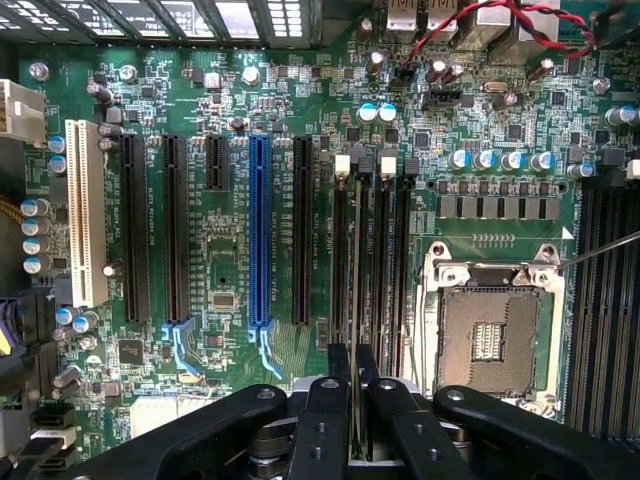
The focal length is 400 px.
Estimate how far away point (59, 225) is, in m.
0.19
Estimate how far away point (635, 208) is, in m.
0.20
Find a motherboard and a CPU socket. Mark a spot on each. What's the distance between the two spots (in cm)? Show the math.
Motherboard: at (231, 250), depth ≈ 19.8 cm
CPU socket: at (490, 330), depth ≈ 20.2 cm
Difference in the image plane ≈ 13.8 cm
Depth difference = 20.2 - 19.8 = 0.4 cm
Straight-line distance = √(difference in the image plane² + depth difference²) = √(13.8² + 0.4²) = 13.8 cm
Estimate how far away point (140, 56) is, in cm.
18.8
